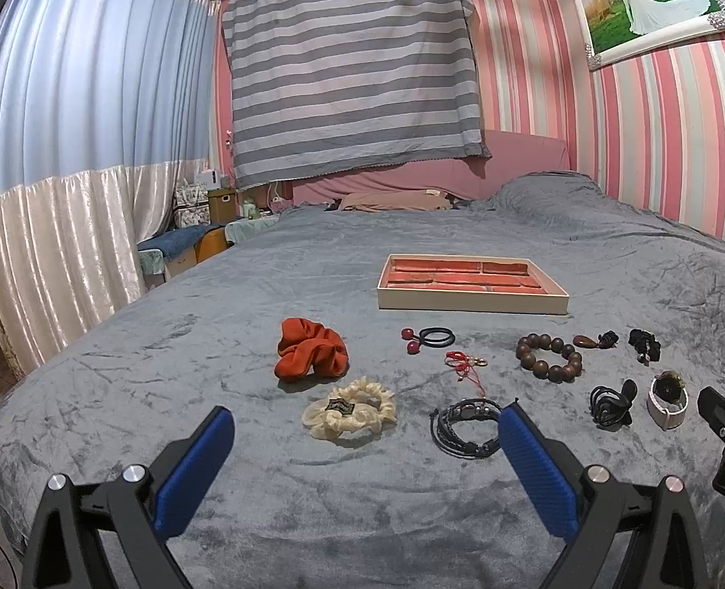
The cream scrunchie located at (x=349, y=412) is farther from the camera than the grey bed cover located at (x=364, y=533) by twelve centimetres.
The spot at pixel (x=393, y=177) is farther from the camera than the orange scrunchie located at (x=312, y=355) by one hundred seventy centimetres.
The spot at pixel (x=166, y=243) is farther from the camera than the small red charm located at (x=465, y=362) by one hundred twenty-nine centimetres.
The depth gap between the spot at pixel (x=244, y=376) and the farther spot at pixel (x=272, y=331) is eleven centimetres.
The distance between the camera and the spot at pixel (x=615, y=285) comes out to fifty-four centimetres.
